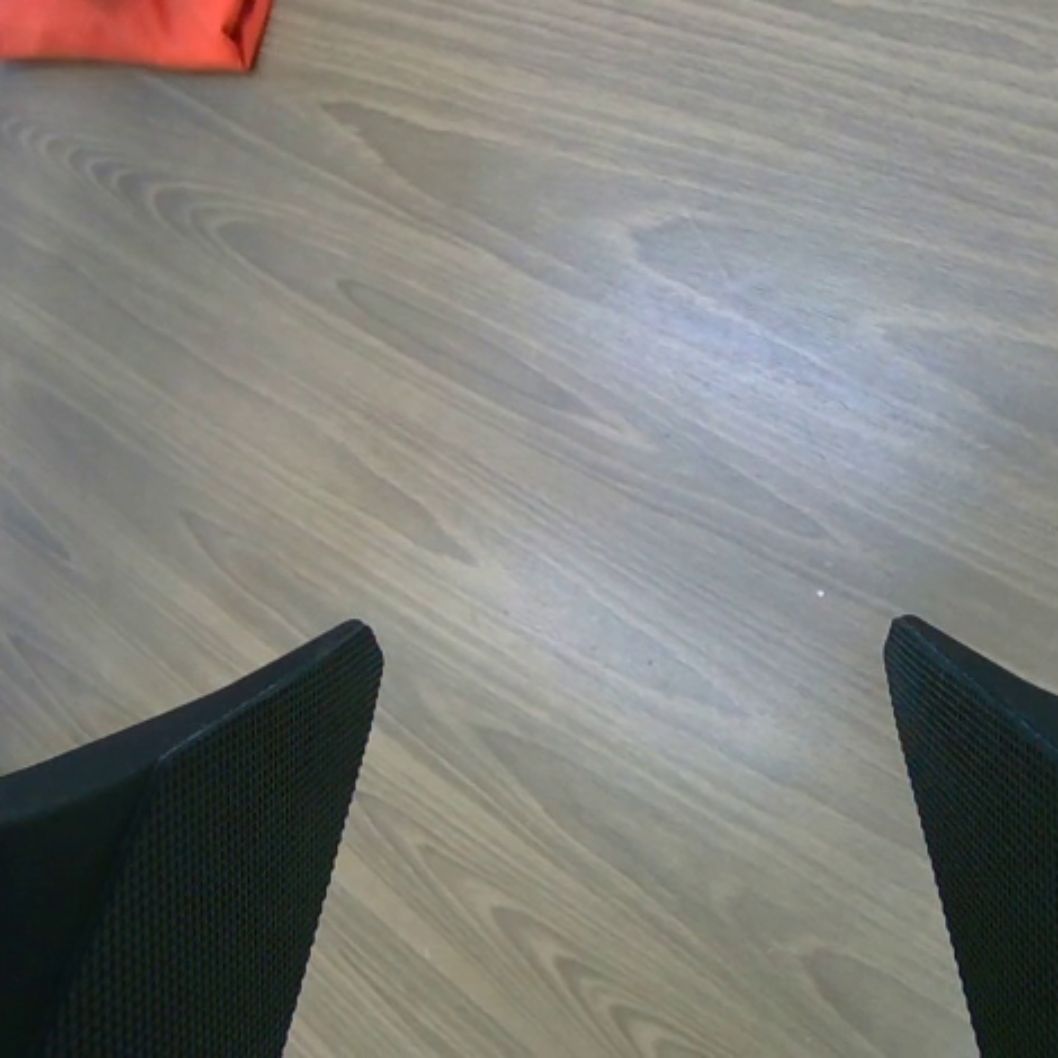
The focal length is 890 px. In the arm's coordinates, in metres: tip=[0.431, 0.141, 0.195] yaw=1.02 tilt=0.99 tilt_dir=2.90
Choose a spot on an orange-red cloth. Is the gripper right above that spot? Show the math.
Orange-red cloth: pixel (187, 23)
Where the gripper would land: (859, 599)
Gap right in the image ≈ -0.312 m
Gap up in the image ≈ 0.281 m
Image right, in the arm's axes = (cos(yaw), sin(yaw)) = (cos(1.02), sin(1.02)) = (0.523, 0.852)
Image up, in the arm's axes = (-sin(yaw), cos(yaw)) = (-0.852, 0.523)
Move = gap right × image right + gap up × image up = -0.312 × (0.523, 0.852) + 0.281 × (-0.852, 0.523) = (-0.403, -0.119) m
Target = tip + move = (0.431, 0.141) + (-0.403, -0.119) = (0.028, 0.022) m
Distance to move = √((-0.403)² + (-0.119)²) = 0.420 m
Lined up (within 0.02 m)? 0.420 ≥ 0.02, so no
